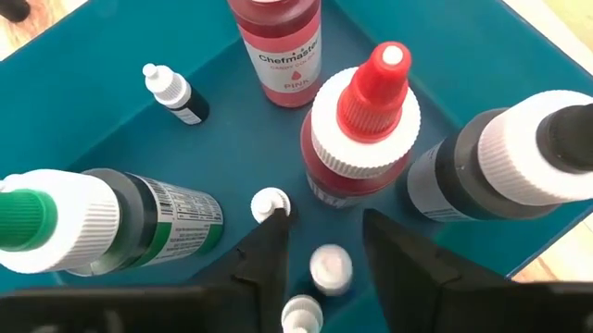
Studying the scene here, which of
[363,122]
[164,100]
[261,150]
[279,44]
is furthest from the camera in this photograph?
[261,150]

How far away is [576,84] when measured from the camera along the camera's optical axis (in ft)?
0.346

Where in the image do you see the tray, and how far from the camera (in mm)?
(103, 121), 174 mm

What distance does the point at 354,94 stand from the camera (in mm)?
62

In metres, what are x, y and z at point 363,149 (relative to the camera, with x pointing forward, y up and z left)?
(0.073, 0.005, -0.016)

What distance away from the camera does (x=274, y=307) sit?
0.253 ft

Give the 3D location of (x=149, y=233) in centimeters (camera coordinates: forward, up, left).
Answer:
(9.9, -2.2, 4.9)

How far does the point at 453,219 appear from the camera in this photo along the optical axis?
12.1 centimetres

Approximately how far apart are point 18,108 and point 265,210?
125 mm

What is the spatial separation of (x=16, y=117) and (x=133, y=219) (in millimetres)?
103

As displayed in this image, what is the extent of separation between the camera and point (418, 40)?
15.5cm

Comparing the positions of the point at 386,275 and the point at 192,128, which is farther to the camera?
the point at 192,128

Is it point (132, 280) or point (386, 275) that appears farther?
point (132, 280)

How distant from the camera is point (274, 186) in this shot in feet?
0.561

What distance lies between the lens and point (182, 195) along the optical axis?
13.0cm

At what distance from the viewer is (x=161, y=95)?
0.146 metres

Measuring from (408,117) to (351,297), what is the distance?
11.5cm

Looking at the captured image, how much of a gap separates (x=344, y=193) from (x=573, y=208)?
0.075 m
